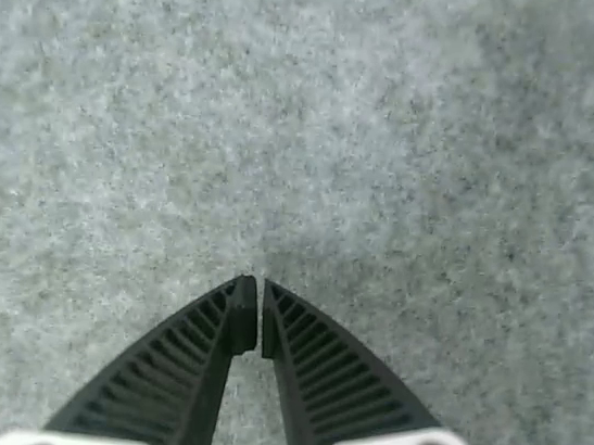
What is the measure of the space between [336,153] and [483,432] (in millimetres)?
87

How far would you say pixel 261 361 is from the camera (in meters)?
0.137

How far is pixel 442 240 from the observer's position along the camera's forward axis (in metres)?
0.140

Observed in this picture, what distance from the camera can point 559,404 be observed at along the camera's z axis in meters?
0.137

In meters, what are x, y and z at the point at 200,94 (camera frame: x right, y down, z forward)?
(-0.028, -0.037, 0.141)

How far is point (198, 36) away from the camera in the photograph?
0.467ft

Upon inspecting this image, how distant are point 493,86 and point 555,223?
0.043 meters

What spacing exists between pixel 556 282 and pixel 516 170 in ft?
0.109

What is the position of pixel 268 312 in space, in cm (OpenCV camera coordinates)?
(-0.7, 2.1, 11.7)

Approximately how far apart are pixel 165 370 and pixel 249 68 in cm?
8.8

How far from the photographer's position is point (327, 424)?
0.084m

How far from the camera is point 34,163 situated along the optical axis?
139mm

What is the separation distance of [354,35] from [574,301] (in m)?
0.098

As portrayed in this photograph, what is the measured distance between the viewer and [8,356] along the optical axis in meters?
0.135

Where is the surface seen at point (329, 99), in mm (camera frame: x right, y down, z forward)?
(9, -36, 142)

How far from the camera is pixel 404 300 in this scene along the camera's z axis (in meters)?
0.139

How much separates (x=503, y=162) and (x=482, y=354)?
5.5 cm

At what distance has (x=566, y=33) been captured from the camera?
14.5 cm
